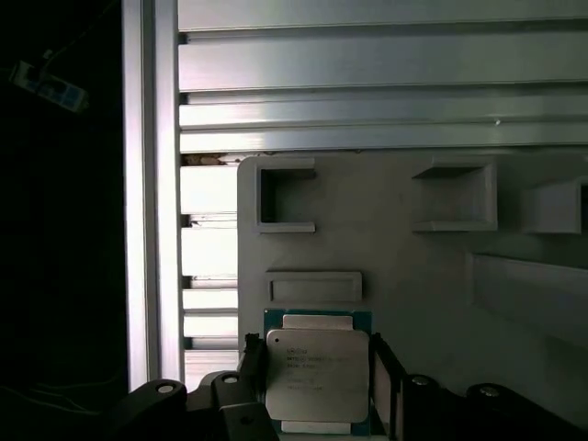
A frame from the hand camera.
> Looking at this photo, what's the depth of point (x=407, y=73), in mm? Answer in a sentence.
Point (x=407, y=73) sits 230mm from the camera.
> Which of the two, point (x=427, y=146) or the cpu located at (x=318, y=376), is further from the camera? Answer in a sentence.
Measured from the camera, the farther of point (x=427, y=146) and the cpu located at (x=318, y=376) is point (x=427, y=146).
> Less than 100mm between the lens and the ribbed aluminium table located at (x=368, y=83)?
No.
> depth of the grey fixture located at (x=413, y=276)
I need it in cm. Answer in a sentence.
The grey fixture located at (x=413, y=276) sits 22.4cm from the camera.
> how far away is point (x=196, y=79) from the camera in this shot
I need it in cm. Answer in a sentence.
The camera sees point (x=196, y=79) at a depth of 23.6cm.
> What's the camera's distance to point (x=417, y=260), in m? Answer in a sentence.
Measured from the camera, point (x=417, y=260) is 0.224m away.
